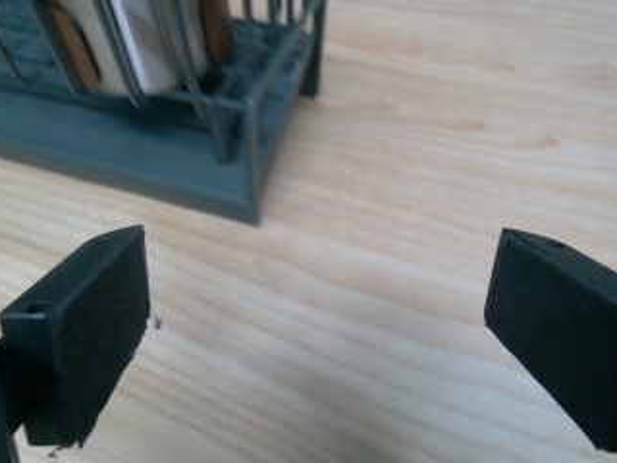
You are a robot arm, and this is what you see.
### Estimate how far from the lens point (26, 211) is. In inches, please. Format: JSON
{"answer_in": 7.0}

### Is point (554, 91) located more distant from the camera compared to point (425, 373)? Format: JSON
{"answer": true}

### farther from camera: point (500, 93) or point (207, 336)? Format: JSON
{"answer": "point (500, 93)"}

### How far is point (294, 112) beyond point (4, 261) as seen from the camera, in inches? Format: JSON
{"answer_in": 2.4}

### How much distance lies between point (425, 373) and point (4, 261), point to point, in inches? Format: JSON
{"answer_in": 6.7}

